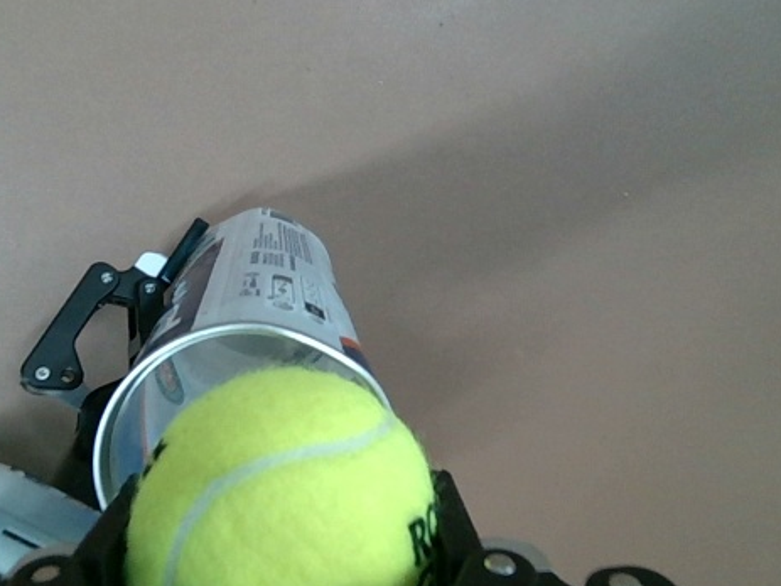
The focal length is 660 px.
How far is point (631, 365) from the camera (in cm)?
39.2
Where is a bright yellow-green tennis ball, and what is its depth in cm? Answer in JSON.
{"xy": [282, 542], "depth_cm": 11.1}
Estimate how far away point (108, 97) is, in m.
0.335
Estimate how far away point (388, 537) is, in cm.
11.6
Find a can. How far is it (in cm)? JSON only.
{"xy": [255, 303], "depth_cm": 17.6}
